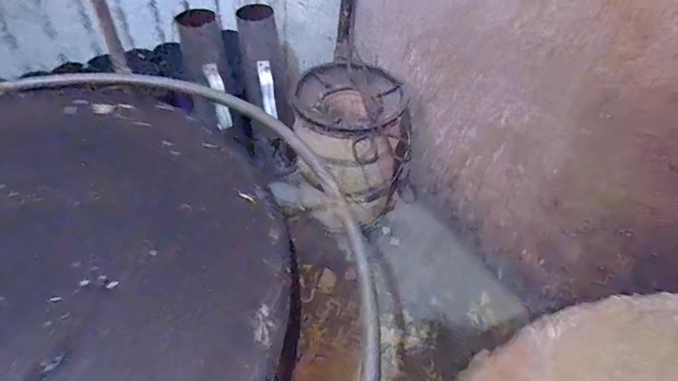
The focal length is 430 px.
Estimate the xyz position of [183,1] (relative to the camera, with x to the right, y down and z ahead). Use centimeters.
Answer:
(-49.7, -60.5, 138.3)

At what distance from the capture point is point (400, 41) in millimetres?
1072

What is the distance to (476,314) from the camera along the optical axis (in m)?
0.999

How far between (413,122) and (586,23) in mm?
469

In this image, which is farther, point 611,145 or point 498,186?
point 498,186

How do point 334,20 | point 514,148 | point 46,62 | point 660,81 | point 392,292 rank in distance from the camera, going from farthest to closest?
point 46,62 > point 334,20 > point 392,292 > point 514,148 > point 660,81

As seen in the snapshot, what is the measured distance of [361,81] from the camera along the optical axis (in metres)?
1.046

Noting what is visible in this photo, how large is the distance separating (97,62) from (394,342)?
122.3cm

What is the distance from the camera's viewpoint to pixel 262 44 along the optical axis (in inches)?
39.69

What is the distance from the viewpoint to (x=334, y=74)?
1031 mm

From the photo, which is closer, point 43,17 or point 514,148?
point 514,148

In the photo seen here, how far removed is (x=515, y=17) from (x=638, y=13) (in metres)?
0.215

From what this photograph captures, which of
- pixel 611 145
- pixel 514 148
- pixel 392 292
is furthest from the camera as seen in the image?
pixel 392 292

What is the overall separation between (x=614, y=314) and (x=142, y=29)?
4.691 feet

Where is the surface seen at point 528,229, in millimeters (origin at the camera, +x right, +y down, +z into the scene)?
(409, 85, 932)

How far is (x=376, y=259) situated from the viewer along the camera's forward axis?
1.100m

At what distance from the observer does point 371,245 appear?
1.119 m

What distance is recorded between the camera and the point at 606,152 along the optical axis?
2.370 feet

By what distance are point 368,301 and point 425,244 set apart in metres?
0.705

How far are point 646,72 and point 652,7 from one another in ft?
0.290

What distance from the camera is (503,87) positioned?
86.8cm

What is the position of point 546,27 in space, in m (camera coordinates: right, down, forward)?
(0.366, -0.288, 0.762)

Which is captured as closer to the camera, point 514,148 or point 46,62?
point 514,148
